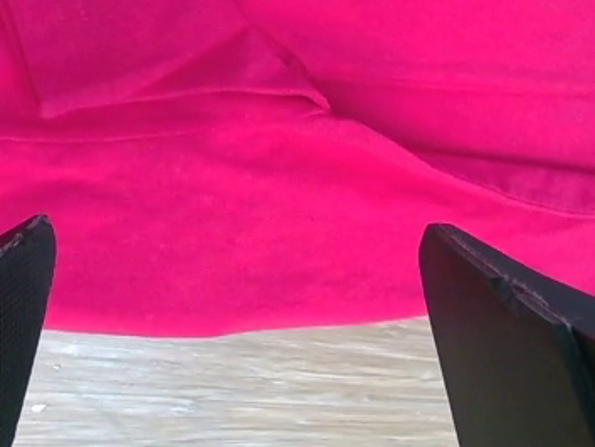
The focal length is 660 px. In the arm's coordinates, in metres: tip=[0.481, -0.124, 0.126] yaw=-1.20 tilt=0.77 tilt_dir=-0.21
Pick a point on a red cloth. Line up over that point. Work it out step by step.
Red cloth: at (215, 5)
Going straight down, the gripper lands at: (116, 143)
Offset right in the picture ≈ 0.037 m
Offset up in the picture ≈ 0.047 m
Picture right, in the arm's axes = (cos(yaw), sin(yaw)) = (cos(-1.20), sin(-1.20)) = (0.362, -0.932)
Picture up, in the arm's axes = (-sin(yaw), cos(yaw)) = (0.932, 0.362)
Move = offset right · picture right + offset up · picture up = 0.037 · (0.362, -0.932) + 0.047 · (0.932, 0.362) = (0.057, -0.017) m
Goal = tip + move = (0.481, -0.124) + (0.057, -0.017) = (0.538, -0.141) m
Length of the move = √(0.057² + (-0.017)²) = 0.059 m
Lined up to begin with (within 0.02 m)? 0.059 ≥ 0.02, so no
